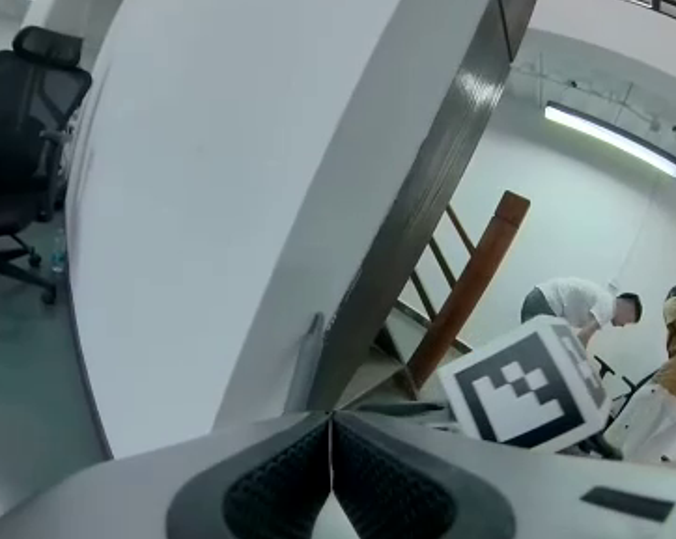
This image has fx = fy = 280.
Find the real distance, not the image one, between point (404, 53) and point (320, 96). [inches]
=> roughly 2.6 in
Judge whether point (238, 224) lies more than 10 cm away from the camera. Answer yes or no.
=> yes
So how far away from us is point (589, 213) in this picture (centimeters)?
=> roughly 200.6 cm
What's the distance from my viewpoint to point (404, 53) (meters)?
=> roughly 0.163 m
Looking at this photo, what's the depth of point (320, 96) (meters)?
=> roughly 0.181 m
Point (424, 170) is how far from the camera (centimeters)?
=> roughly 26.7 cm
